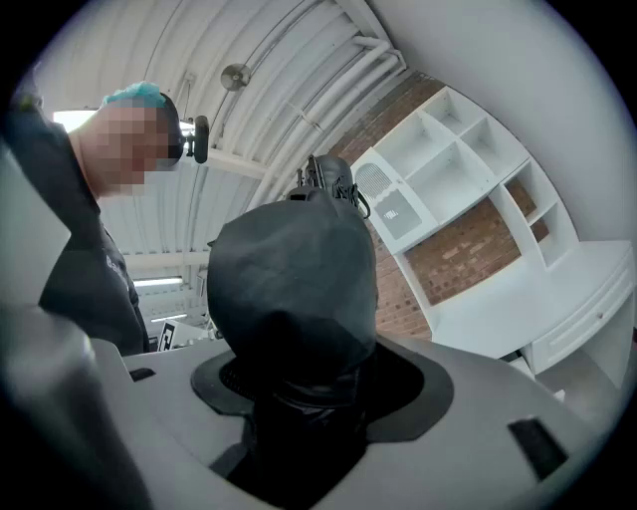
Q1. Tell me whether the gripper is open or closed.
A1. Can't tell, no gripper jaws are clearly visible

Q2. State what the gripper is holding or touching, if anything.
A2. Nothing that can be seen

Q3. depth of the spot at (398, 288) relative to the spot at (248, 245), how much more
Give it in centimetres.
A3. 103

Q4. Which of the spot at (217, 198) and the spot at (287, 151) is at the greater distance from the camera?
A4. spot at (217, 198)

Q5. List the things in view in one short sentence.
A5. There is a person with a blurred face and a blue-green head covering, a black-covered rounded object on a pale body, a white shelving unit, a brick wall, and a white ceiling with pipes and lights.

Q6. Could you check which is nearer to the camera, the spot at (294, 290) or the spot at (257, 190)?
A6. spot at (294, 290)

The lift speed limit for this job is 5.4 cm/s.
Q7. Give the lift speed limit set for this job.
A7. The lift speed limit is 5.4 cm/s.

